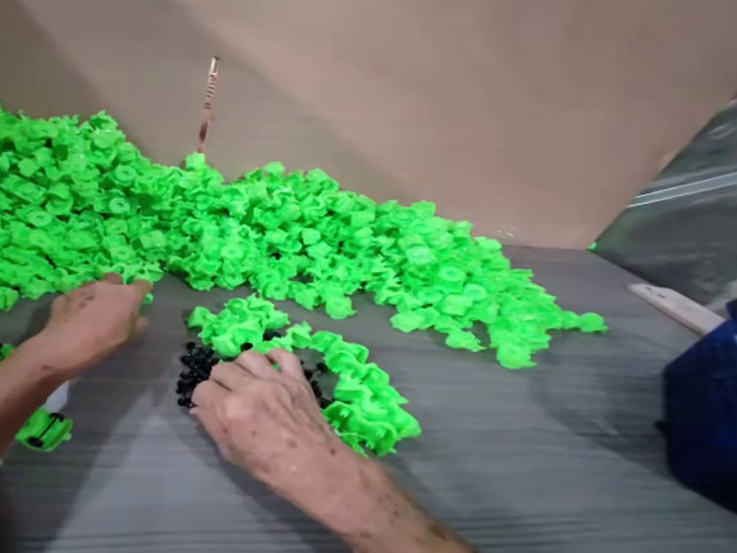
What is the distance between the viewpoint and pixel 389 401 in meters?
0.399

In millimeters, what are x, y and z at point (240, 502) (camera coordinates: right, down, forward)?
(-87, 212, 284)

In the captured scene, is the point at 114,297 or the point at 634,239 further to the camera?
the point at 634,239

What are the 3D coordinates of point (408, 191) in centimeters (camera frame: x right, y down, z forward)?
(6.7, -20.6, 80.6)

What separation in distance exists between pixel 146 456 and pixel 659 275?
3.361 ft

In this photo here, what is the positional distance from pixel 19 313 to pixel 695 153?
1126 mm

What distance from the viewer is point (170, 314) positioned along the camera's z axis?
16.18 inches

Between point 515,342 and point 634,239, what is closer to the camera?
point 515,342

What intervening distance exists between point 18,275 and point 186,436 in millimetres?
284

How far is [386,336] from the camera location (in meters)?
0.528

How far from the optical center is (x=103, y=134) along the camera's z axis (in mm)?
408

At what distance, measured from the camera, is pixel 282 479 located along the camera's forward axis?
25.3 cm

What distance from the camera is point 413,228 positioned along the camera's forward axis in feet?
1.956

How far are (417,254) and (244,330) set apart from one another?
280 mm

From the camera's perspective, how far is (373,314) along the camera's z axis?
0.557 meters

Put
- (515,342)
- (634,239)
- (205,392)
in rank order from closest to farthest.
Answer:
(205,392), (515,342), (634,239)

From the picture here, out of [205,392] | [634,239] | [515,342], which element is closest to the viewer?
[205,392]

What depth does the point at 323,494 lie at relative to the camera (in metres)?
0.253

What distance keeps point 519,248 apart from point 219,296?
1.997 ft

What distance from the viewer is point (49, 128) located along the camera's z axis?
1.168 ft

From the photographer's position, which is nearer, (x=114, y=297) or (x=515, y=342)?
(x=114, y=297)

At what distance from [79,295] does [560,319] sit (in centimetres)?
61.8

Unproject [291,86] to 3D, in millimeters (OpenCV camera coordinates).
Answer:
(-99, -357, 554)
